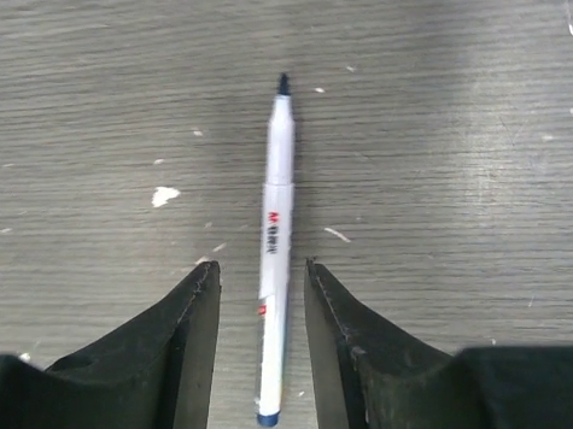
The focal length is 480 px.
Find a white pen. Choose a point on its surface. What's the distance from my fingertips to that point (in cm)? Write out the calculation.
Where the fingertips would meet: at (258, 270), depth: about 14.9 cm
White pen: at (278, 189), depth: about 16.4 cm
Forward = object depth - fingertip depth = 16.4 - 14.9 = 1.5 cm
Right of the fingertips: about 0.7 cm
Down from the fingertips: about -2.6 cm
Distance = sqrt(forward^2 + right^2 + down^2) = sqrt(1.5^2 + 0.7^2 + (-2.6)^2) = 3.1 cm
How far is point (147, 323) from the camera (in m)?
0.10
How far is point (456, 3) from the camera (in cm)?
14.3
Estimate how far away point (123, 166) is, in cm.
17.4
